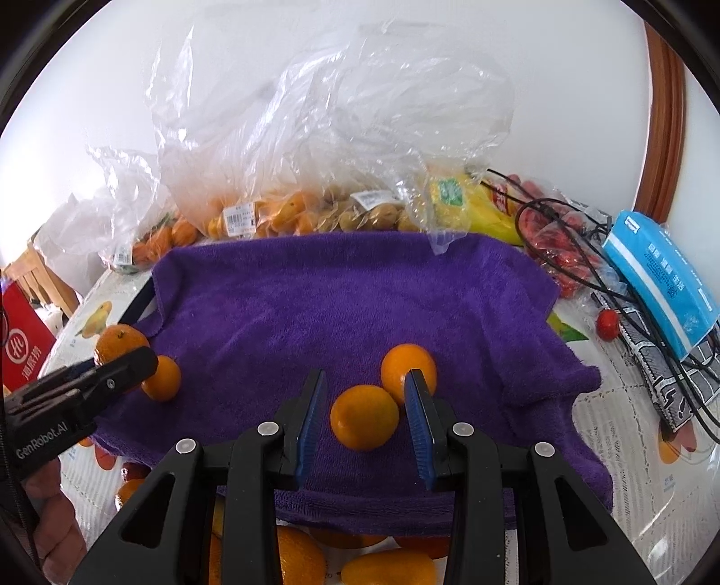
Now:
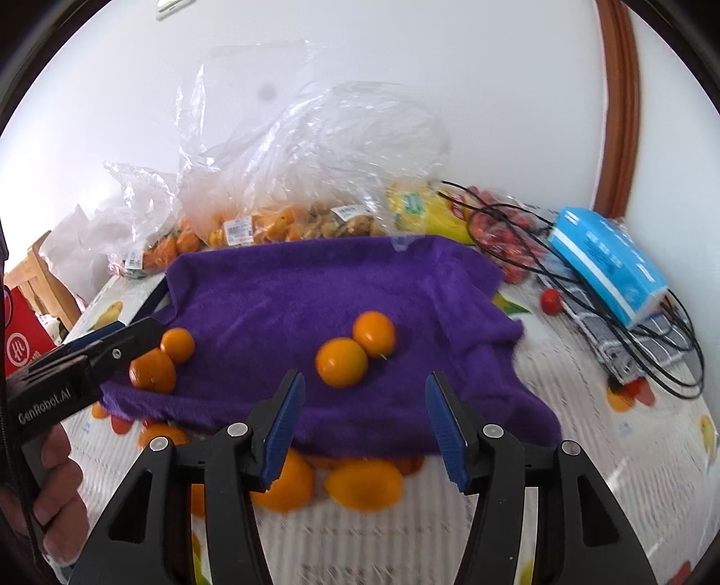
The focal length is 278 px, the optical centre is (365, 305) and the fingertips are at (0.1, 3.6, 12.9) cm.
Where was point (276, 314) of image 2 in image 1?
[279, 332]
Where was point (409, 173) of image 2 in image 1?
[451, 153]
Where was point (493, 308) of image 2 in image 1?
[560, 343]
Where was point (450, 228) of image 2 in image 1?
[494, 225]
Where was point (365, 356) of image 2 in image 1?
[396, 408]
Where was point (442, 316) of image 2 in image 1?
[492, 345]
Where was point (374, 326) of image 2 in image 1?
[408, 362]
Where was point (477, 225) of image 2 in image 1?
[524, 223]
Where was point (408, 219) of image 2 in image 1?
[445, 211]
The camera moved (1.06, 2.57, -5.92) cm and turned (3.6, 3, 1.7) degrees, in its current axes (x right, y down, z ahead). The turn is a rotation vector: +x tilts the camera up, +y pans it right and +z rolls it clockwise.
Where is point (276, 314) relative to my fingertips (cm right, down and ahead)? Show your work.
Match in image 1: (279, 332)
Lens distortion: small
Without the rotation = (279, 332) rotated by (-3.6, -3, -1.7) degrees = (263, 353)
Parallax in y = 353 - 314 = 39 px
Pixels from centre = 353 - 305 = 48 px
Depth = (focal length · move down - pixels from centre · move ahead) / parallax = (278 · 2.57 - 48 · (-5.92)) / 39 = (714.46 - (-284.16)) / 39 = 998.62 / 39 = 25.6 cm
Right of the camera ≈ -8.5 cm
Down from the camera ≈ 0.9 cm
From the fingertips = (right, down, depth) - fingertips = (-8.5, 0.9, 25.6) - (0.1, 3.6, 12.9) = (-8.6, -2.7, 12.7) cm
Between the fingers? no
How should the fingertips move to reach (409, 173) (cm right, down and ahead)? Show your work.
Match in image 1: (451, 153)
Lens distortion: too large to triangulate
Depth ≈ 26.5 cm
Right of the camera ≈ 4.6 cm
Down from the camera ≈ -13.9 cm
From the fingertips = (right, down, depth) - fingertips = (4.6, -13.9, 26.5) - (0.1, 3.6, 12.9) = (4.5, -17.5, 13.6) cm
Between the fingers? no
